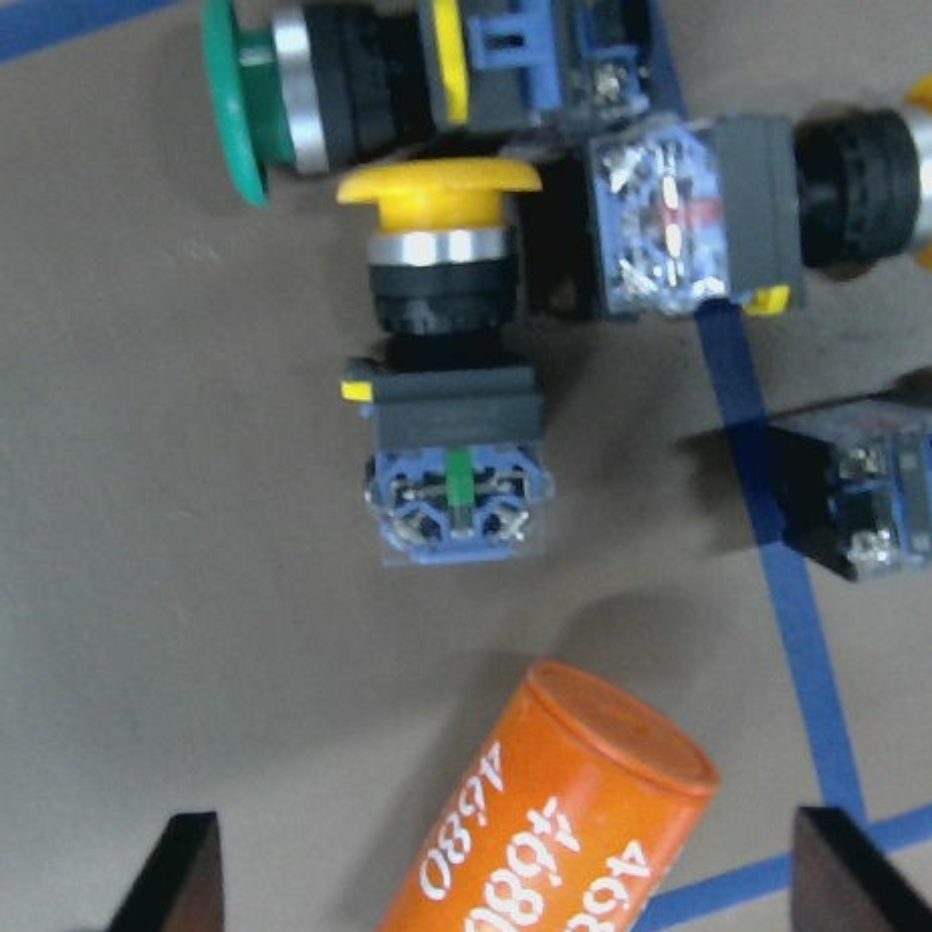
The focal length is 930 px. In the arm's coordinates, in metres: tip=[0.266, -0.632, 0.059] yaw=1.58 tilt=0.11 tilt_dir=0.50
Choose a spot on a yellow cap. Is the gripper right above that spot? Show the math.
Yellow cap: at (450, 192)
Going straight down, the gripper lands at: (491, 731)
Offset right in the image ≈ -0.008 m
Offset up in the image ≈ 0.107 m
Image right, in the arm's axes = (cos(yaw), sin(yaw)) = (cos(1.58), sin(1.58)) = (-0.009, 1.000)
Image up, in the arm's axes = (-sin(yaw), cos(yaw)) = (-1.000, -0.009)
Move = offset right × image right + offset up × image up = -0.008 × (-0.009, 1.000) + 0.107 × (-1.000, -0.009) = (-0.107, -0.009) m
Target = tip + move = (0.266, -0.632) + (-0.107, -0.009) = (0.159, -0.641) m
Distance to move = √((-0.107)² + (-0.009)²) = 0.107 m
Lined up (within 0.02 m)? 0.107 ≥ 0.02, so no
